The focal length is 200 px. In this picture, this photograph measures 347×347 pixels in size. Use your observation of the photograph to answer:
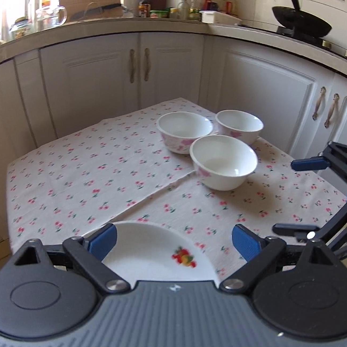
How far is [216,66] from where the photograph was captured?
85.2cm

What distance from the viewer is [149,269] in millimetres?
217

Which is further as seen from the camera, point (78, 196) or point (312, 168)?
point (78, 196)

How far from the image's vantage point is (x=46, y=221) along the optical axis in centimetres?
25.8

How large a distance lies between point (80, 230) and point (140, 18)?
26.83 inches

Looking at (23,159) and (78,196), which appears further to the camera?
(23,159)

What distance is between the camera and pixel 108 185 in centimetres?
32.3

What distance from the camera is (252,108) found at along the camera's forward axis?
2.673 ft

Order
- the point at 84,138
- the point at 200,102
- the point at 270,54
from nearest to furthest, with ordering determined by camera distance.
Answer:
the point at 84,138, the point at 270,54, the point at 200,102

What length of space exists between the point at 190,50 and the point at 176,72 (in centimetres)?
13.4

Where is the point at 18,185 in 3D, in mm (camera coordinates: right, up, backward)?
(-310, -20, -307)

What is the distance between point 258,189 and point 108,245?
280 mm

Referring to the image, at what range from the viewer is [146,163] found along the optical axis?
0.367 meters

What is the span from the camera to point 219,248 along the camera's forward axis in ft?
0.795

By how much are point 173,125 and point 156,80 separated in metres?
0.488

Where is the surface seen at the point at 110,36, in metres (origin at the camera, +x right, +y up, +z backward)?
(-0.221, 0.481, -0.552)

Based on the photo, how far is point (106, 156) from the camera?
0.379 meters
